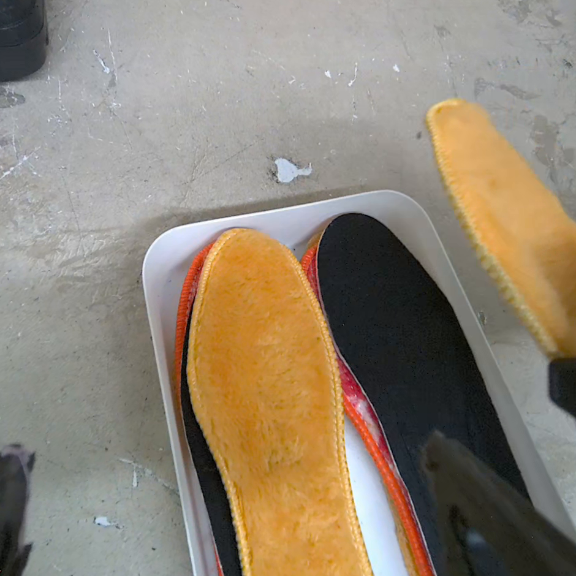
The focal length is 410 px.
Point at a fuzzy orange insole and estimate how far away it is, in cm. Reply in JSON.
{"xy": [263, 376], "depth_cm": 21.6}
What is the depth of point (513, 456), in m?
0.232
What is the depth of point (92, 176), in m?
0.289
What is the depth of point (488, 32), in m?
0.434
